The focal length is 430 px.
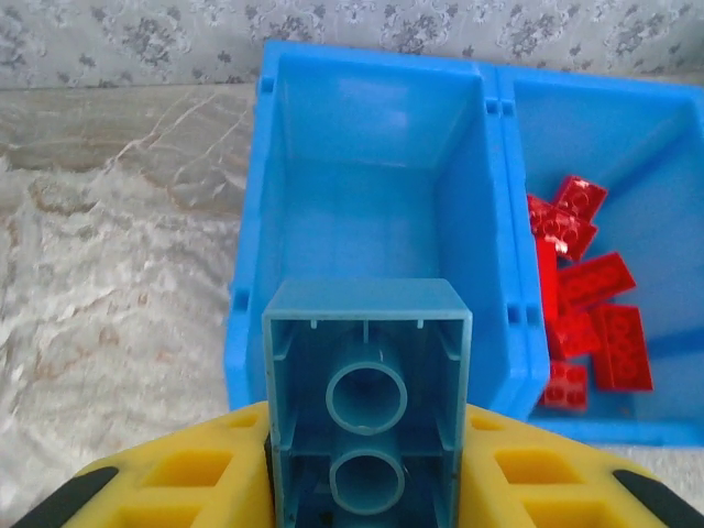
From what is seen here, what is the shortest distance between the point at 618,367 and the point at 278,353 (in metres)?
0.331

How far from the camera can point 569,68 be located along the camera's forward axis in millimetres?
459

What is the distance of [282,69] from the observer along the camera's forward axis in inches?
10.87

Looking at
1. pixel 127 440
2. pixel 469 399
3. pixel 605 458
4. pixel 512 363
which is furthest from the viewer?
pixel 127 440

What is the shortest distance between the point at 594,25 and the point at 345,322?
0.473 m

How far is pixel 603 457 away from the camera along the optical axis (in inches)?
2.57

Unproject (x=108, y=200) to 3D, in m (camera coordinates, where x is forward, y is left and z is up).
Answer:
(0.343, 0.199, 0.051)

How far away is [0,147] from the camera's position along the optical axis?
1.146ft

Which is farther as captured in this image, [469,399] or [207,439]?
[469,399]

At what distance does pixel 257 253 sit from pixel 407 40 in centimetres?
28.0

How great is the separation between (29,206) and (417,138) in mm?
310

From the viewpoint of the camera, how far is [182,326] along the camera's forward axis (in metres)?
0.316

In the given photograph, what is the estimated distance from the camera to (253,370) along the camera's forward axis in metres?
0.223

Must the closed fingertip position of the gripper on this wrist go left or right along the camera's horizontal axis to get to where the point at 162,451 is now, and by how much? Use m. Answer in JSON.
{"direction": "left", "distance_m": 0.032}

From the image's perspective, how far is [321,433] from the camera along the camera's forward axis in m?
0.075

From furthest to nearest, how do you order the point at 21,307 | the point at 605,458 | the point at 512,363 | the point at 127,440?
the point at 21,307, the point at 127,440, the point at 512,363, the point at 605,458

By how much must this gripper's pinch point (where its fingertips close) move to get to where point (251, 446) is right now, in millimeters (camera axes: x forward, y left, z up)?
(-23, 18, 6)

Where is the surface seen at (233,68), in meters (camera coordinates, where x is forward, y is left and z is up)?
(0.400, 0.115, 0.183)

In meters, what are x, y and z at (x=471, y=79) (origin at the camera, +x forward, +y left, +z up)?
(0.283, -0.075, 0.122)

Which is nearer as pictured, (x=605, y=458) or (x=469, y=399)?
(x=605, y=458)

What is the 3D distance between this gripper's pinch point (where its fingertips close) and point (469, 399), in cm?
18.9

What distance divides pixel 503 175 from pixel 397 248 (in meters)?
0.116

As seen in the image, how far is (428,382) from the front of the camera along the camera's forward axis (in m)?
0.075

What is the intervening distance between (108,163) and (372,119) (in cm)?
22.1

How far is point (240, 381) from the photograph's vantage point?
0.693 ft

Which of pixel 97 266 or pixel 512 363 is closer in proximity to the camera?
pixel 512 363

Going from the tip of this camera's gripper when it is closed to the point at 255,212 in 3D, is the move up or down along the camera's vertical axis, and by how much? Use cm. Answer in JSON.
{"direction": "up", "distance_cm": 6.3}
